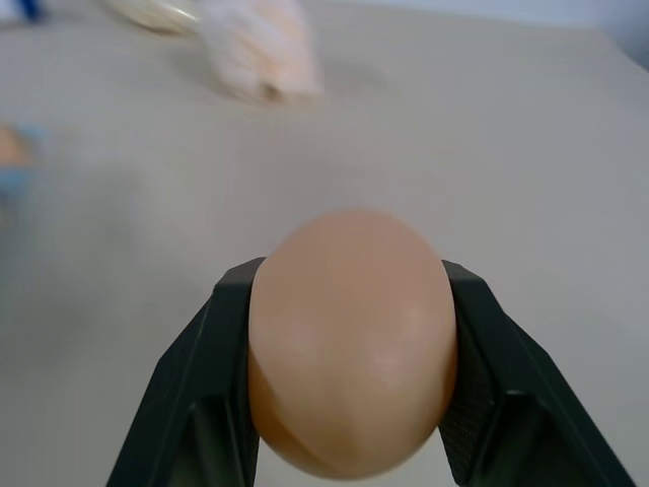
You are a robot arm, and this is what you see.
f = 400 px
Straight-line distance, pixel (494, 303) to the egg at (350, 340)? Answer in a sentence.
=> The distance is about 1.1 inches.
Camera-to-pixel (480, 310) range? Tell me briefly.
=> Maybe 2.7 inches.
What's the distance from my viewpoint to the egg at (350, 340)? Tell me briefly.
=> Maybe 2.4 inches.
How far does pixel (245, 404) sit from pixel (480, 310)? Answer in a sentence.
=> They're about 1.6 inches apart.
